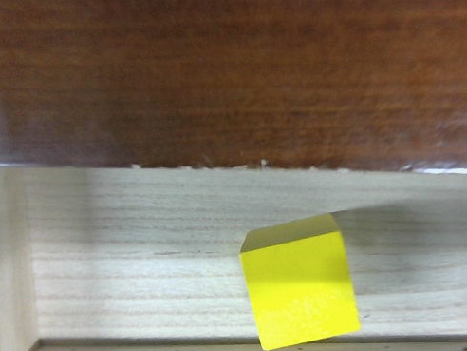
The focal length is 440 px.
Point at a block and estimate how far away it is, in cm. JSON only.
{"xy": [294, 264], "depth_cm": 21.5}
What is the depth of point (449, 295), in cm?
26.6
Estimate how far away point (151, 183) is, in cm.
24.9
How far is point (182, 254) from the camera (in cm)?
25.5
